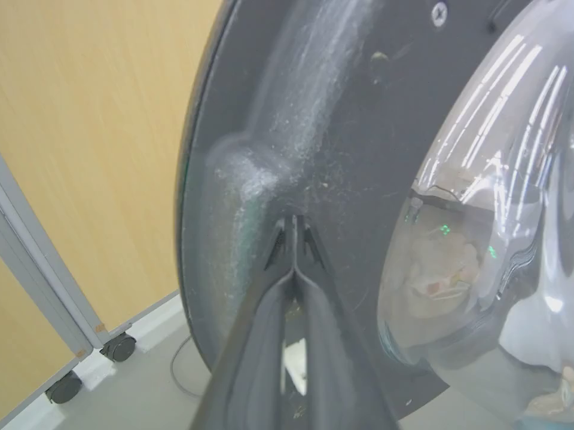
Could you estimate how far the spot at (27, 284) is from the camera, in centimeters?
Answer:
About 56.1 cm from the camera.
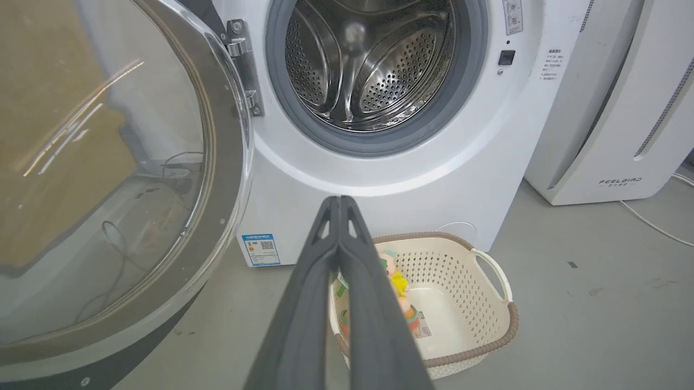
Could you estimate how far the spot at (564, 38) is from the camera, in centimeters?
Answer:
About 37.3 cm from the camera.
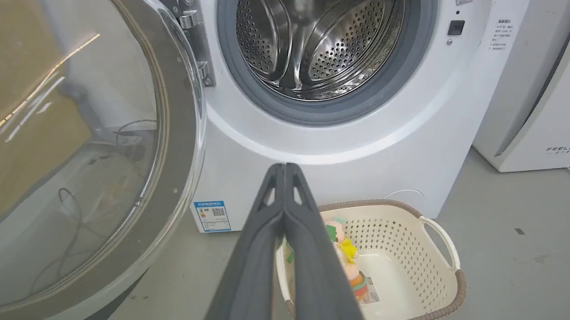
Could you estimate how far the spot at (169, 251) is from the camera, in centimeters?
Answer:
About 66.0 cm from the camera.
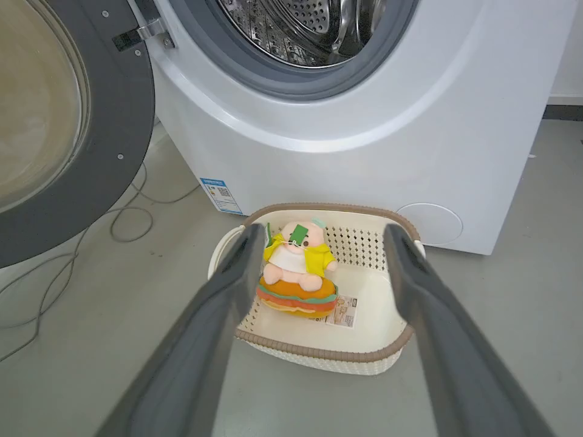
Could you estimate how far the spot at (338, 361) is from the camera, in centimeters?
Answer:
About 34.7 cm from the camera.
